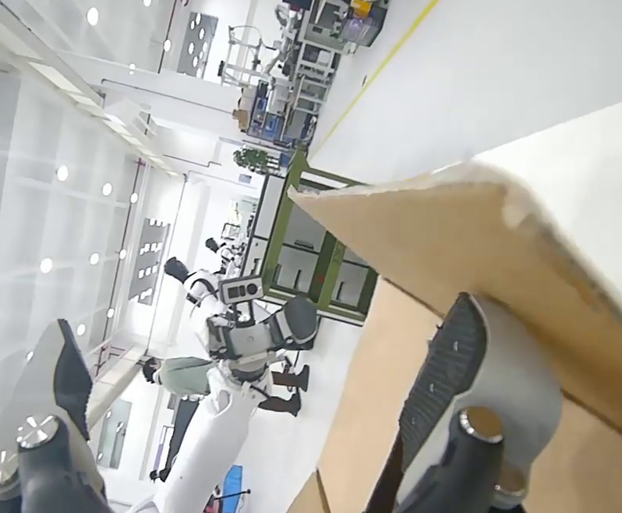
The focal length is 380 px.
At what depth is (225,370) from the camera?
49.8cm

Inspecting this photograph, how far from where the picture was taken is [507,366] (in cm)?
8.1

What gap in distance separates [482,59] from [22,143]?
5.218 metres

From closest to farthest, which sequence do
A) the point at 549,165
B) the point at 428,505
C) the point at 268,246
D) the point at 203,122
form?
1. the point at 428,505
2. the point at 549,165
3. the point at 268,246
4. the point at 203,122

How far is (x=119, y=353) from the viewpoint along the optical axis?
660.9 cm

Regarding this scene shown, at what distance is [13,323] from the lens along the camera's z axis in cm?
466.6

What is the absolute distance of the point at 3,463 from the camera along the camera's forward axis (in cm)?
6.4

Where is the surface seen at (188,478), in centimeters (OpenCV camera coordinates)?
(-19.2, 34.5, 52.2)

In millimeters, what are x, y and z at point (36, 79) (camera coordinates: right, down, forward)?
(-3541, -2321, 4567)

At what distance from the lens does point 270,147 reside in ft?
21.174

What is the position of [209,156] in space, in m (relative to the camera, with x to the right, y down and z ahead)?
(-1.933, -1.850, 7.003)

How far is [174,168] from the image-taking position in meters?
7.166

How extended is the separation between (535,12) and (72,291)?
6642 mm

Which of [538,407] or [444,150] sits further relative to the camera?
[444,150]

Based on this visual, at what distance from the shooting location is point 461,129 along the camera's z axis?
1.961m

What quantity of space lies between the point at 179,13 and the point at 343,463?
8397mm

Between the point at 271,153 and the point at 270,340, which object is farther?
the point at 271,153

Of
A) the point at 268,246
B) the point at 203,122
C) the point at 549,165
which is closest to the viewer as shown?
the point at 549,165

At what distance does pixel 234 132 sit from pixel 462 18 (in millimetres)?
4639

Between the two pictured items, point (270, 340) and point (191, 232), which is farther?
point (191, 232)

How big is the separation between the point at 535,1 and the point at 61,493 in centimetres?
222.6

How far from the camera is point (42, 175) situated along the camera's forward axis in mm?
4890

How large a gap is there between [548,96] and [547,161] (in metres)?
1.223
